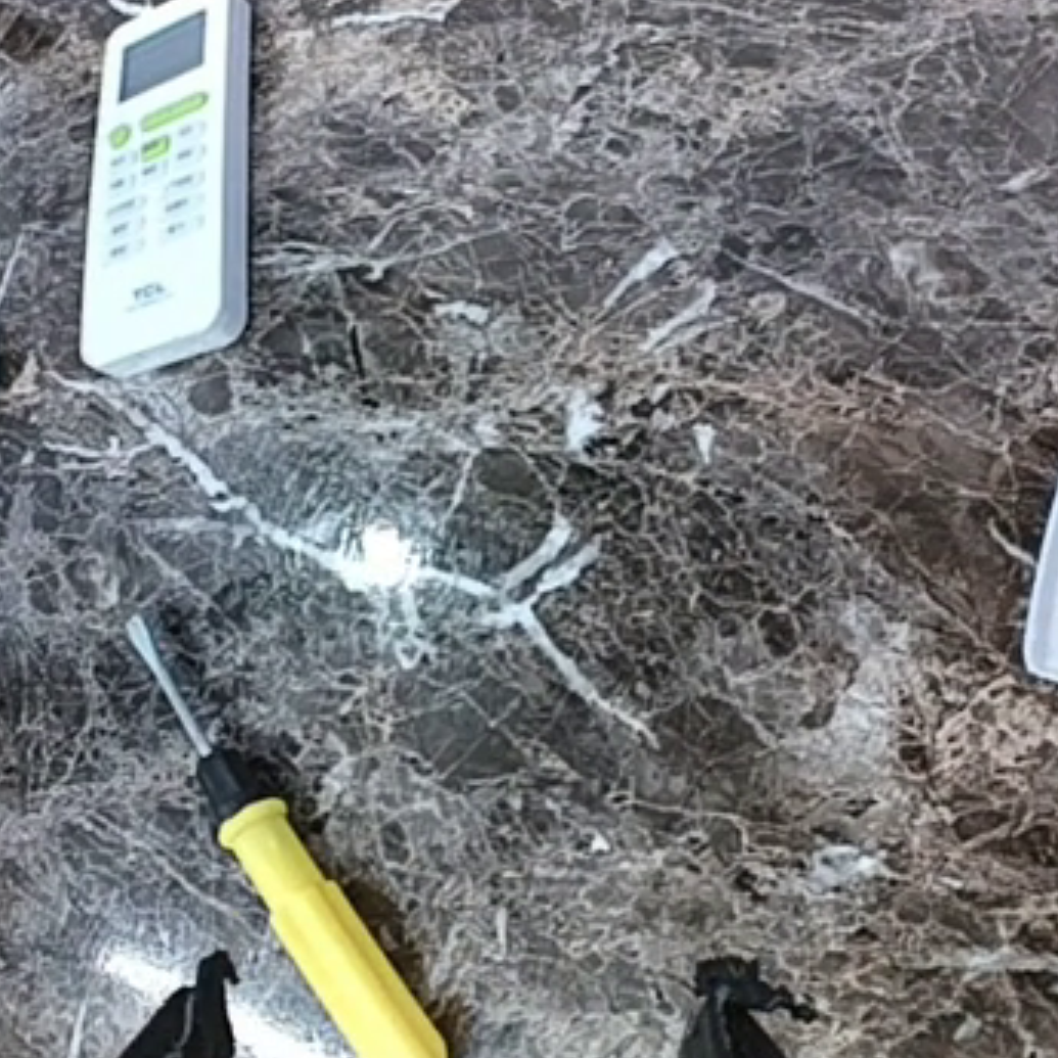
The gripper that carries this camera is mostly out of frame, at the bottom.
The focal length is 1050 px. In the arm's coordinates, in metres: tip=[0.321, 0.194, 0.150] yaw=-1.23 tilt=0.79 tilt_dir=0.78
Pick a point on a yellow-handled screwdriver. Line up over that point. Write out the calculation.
Yellow-handled screwdriver: at (351, 979)
Spot straight below the gripper: (705, 890)
Offset right in the image ~ -0.080 m
Offset up in the image ~ -0.022 m
Image right, in the arm's axes = (cos(yaw), sin(yaw)) = (cos(-1.23), sin(-1.23)) = (0.334, -0.942)
Image up, in the arm's axes = (-sin(yaw), cos(yaw)) = (0.942, 0.334)
Move = offset right * image right + offset up * image up = -0.080 * (0.334, -0.942) + (-0.022) * (0.942, 0.334) = (-0.047, 0.068) m
Target = tip + move = (0.321, 0.194) + (-0.047, 0.068) = (0.274, 0.262) m
Length of the move = sqrt((-0.047)**2 + 0.068**2) = 0.083 m
Lined up before the move (within 0.02 m)? 0.083 >= 0.02, so no
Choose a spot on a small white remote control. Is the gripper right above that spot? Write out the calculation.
Small white remote control: at (167, 176)
Spot straight below the gripper: (705, 890)
Offset right in the image ~ -0.148 m
Offset up in the image ~ 0.205 m
Image right, in the arm's axes = (cos(yaw), sin(yaw)) = (cos(-1.23), sin(-1.23)) = (0.334, -0.942)
Image up, in the arm's axes = (-sin(yaw), cos(yaw)) = (0.942, 0.334)
Move = offset right * image right + offset up * image up = -0.148 * (0.334, -0.942) + 0.205 * (0.942, 0.334) = (0.144, 0.208) m
Target = tip + move = (0.321, 0.194) + (0.144, 0.208) = (0.465, 0.402) m
Length of the move = sqrt(0.144**2 + 0.208**2) = 0.253 m
Lined up (within 0.02 m)? 0.253 >= 0.02, so no
